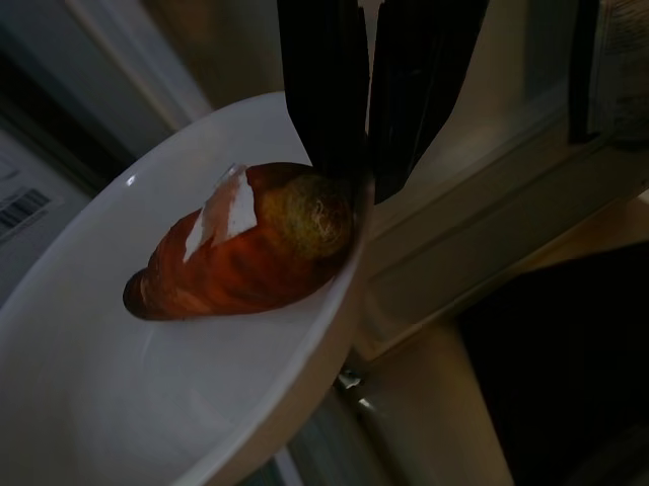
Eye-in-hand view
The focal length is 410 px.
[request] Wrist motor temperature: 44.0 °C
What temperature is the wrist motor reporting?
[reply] The wrist motor is reporting 44.0 °C.
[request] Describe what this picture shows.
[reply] In a dimly lit scene, black gripper jaws are at the edge of a white dish holding a reddish-orange, carrot-like object with a torn white patch on it.
[request] Range to the surface at [475, 215]? (Unit: centimeters) No need to be exact.
[reply] 35 centimeters
[request] What's the distance from my viewpoint to the round white ceramic plate seen at [152, 334]? (Unit: centimeters) No need to be exact.
[reply] 17 centimeters
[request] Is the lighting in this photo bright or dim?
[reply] Dim
[request] Which would the camera see as farther away: the surface at [345, 267] or the surface at [555, 264]?
[reply] the surface at [555, 264]
[request] For the reddish-orange sweet potato seen at [238, 248] and the surface at [75, 385], whose distance to the camera is larger?
[reply] the surface at [75, 385]
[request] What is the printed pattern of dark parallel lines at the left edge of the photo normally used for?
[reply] It is a barcode, which is normally scanned to identify an item.
